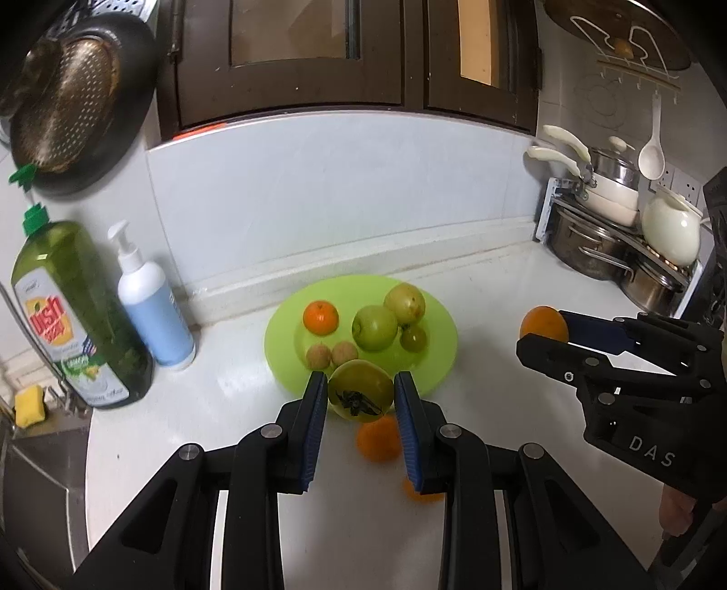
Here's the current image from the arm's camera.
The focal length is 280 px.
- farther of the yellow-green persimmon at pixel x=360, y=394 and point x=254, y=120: Point x=254, y=120
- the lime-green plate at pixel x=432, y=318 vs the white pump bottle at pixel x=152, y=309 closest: The white pump bottle
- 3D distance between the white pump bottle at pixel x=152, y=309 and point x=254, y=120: 0.243 m
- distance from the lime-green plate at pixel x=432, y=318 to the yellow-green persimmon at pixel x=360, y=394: 0.241 m
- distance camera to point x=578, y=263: 0.459 m
